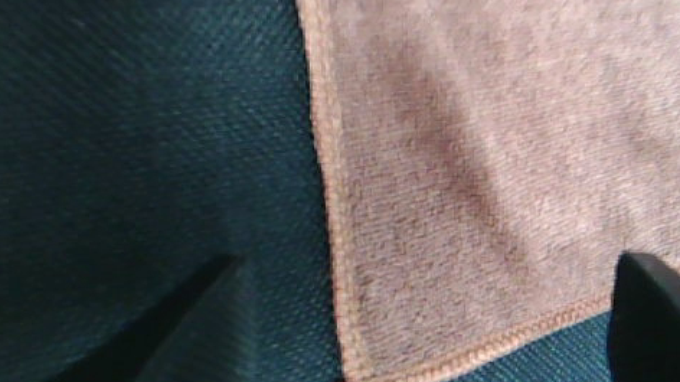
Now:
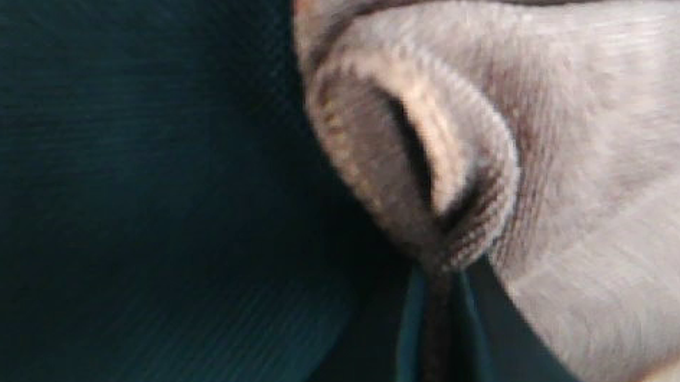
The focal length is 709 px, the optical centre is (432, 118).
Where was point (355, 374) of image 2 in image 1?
on the gripper
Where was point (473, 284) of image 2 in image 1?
on the gripper
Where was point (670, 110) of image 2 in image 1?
out of view
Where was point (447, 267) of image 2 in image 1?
on the gripper
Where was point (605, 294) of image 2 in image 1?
out of view
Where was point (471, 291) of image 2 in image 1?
on the gripper
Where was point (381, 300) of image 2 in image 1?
on the gripper
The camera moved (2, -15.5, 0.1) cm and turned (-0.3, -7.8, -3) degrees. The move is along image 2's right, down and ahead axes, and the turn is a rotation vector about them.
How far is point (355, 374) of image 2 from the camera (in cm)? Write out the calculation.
Match in image 1: it moves with the camera, so can't triangulate
Depth by eye: about 8.1 cm
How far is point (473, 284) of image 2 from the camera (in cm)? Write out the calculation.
Match in image 1: it moves with the camera, so can't triangulate
Depth by eye: about 10.3 cm
